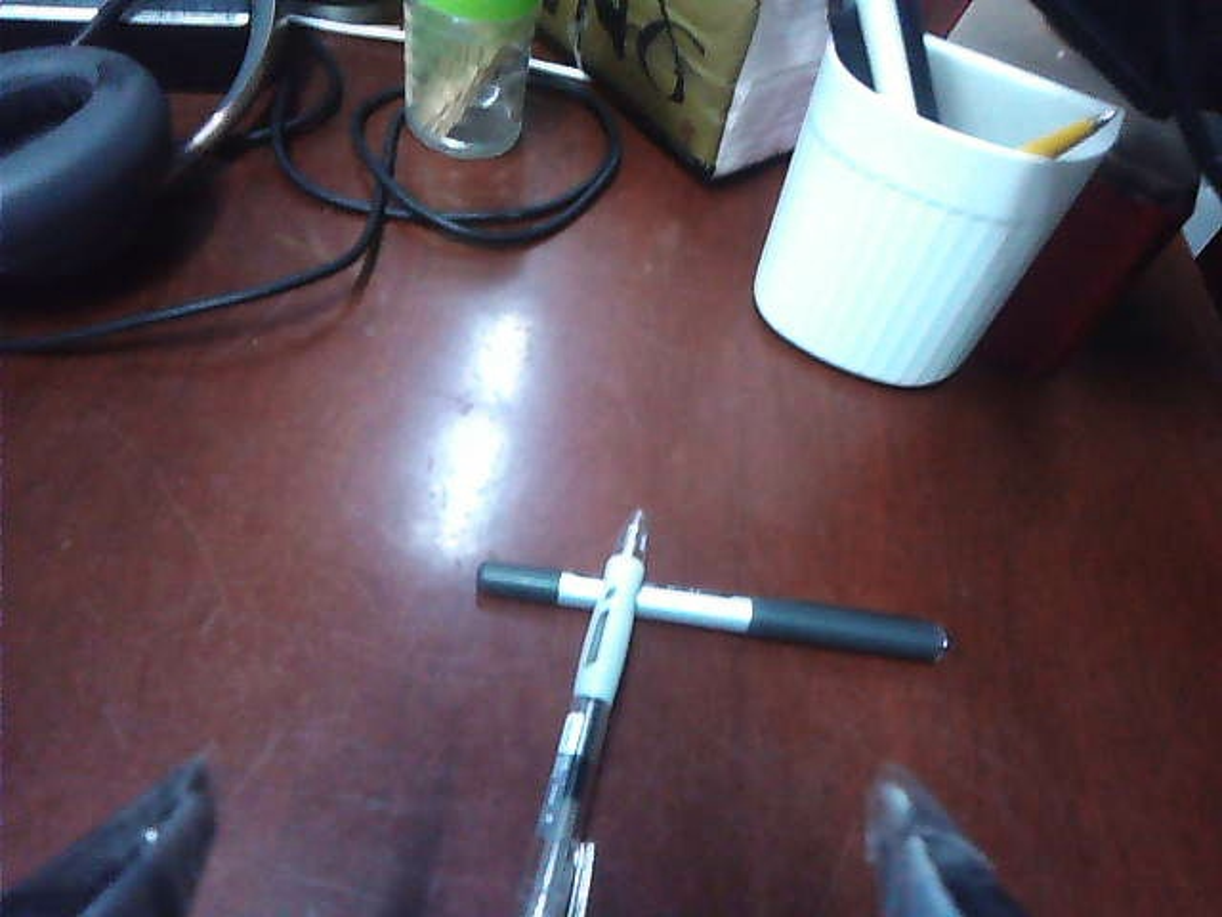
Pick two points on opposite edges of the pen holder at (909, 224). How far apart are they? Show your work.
True span ~ 8.1 cm
Edge pixels: (790, 165), (1031, 257)
Span in the image = sqrt((1031 - 790)**2 + (257 - 165)**2) = 258 px
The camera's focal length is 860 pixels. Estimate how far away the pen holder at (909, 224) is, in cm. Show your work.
Depth = focal length * true span / span in the image = 860 * 8.1 / 258 = 27.0 cm
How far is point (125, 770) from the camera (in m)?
0.21
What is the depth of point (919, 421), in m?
0.31
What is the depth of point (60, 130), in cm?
25.5
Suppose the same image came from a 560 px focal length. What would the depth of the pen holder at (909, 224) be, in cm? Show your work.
Depth = focal length * true span / span in the image = 560 * 8.1 / 258 = 17.6 cm
